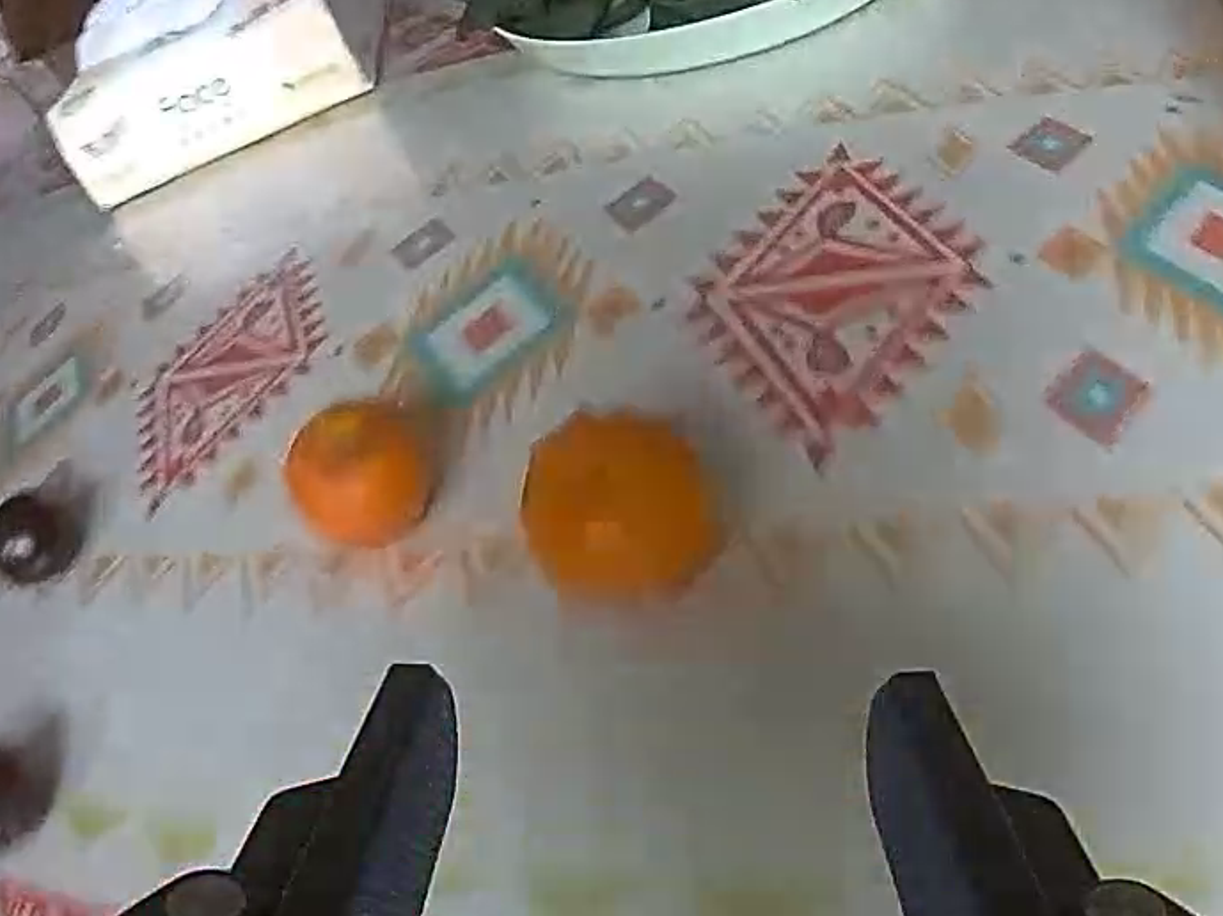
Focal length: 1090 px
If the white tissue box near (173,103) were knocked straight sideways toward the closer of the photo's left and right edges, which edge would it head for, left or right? left
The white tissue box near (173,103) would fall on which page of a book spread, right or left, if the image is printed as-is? left
